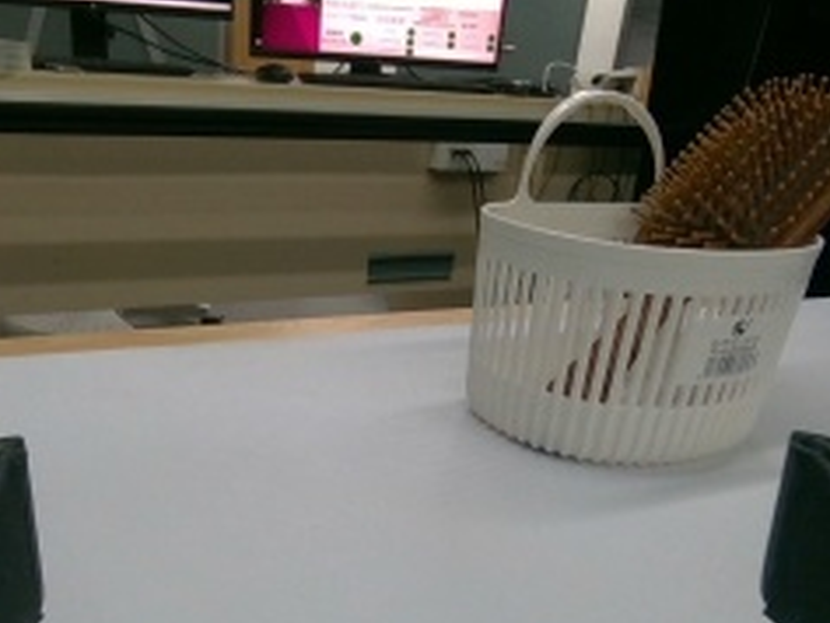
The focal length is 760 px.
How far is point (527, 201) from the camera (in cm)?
38.2
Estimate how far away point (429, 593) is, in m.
0.26
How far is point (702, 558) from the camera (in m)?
0.28
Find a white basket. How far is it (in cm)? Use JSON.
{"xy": [632, 334], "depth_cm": 31.6}
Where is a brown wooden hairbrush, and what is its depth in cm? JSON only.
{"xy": [768, 169], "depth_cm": 36.7}
